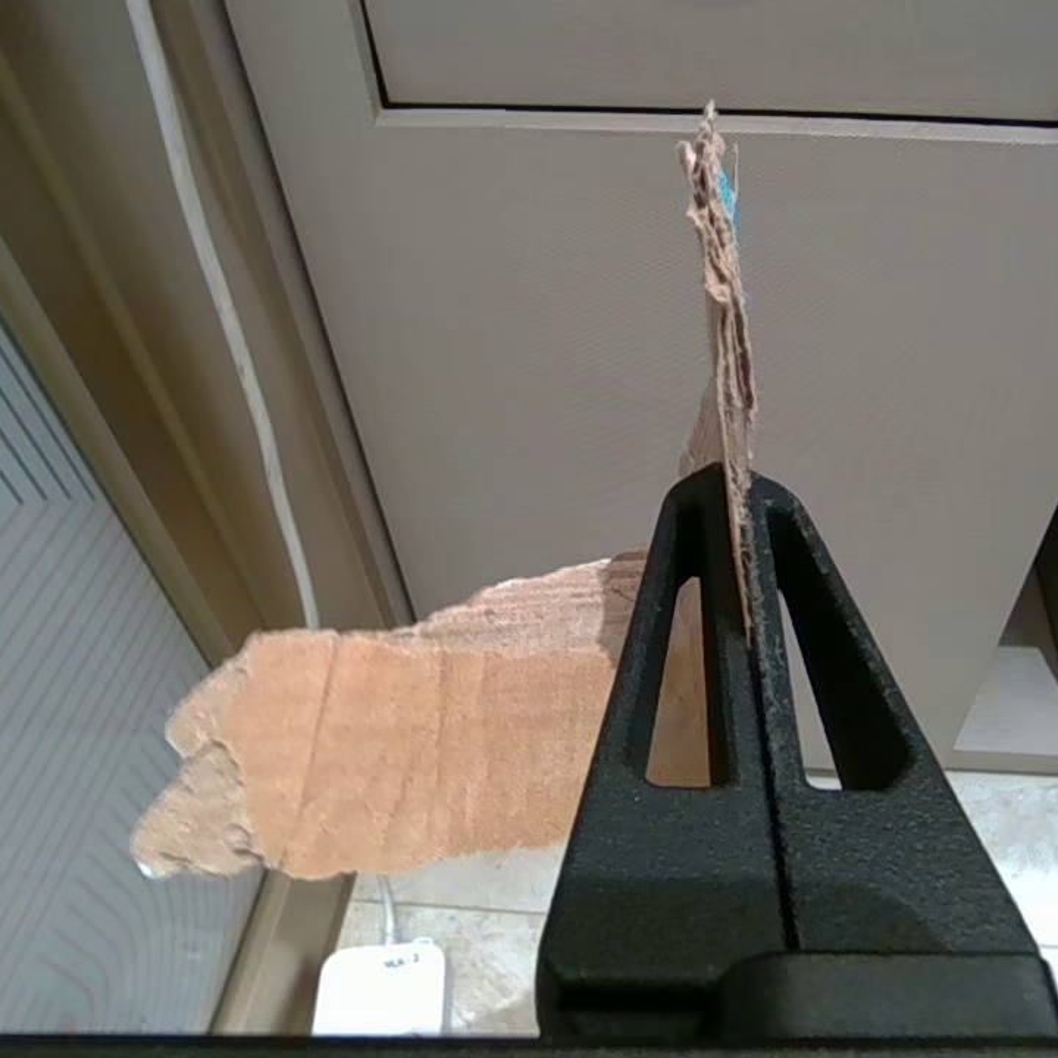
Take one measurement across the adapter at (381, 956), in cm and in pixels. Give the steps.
Actual span ≈ 8.1 cm
Opposite edges: (329, 956), (445, 956)
Span in pixels = 445 - 329 = 116 px
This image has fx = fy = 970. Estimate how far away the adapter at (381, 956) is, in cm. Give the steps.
Depth = focal length * actual span / span in pixels = 970 * 8.1 / 116 = 67.7 cm
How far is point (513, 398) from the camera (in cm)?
52.9
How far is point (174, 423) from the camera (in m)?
0.477
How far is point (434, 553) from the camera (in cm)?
63.6
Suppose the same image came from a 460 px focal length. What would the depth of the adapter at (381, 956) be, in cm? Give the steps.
Depth = focal length * actual span / span in pixels = 460 * 8.1 / 116 = 32.1 cm
